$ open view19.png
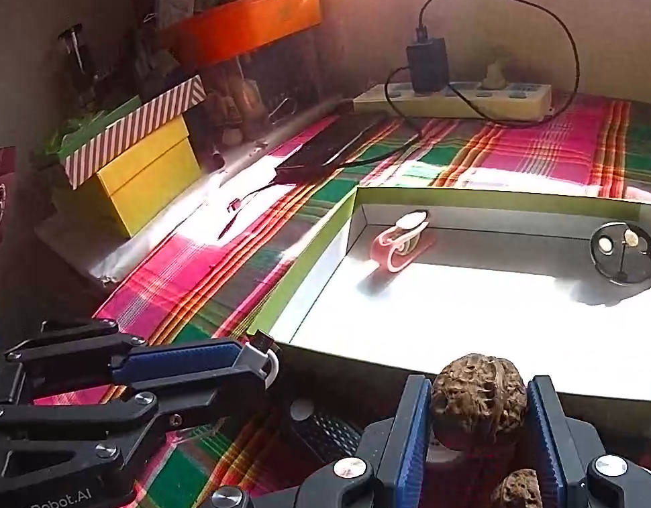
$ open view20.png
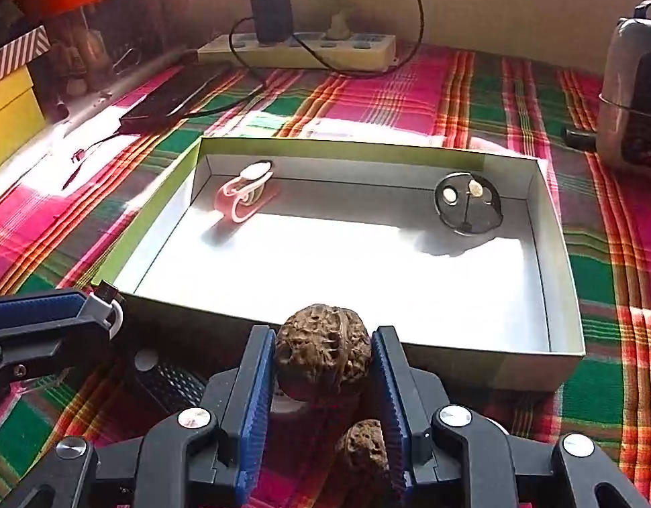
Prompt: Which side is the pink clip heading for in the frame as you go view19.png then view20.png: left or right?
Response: Left.

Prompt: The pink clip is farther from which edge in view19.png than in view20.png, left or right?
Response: Left.

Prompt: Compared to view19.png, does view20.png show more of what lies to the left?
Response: No.

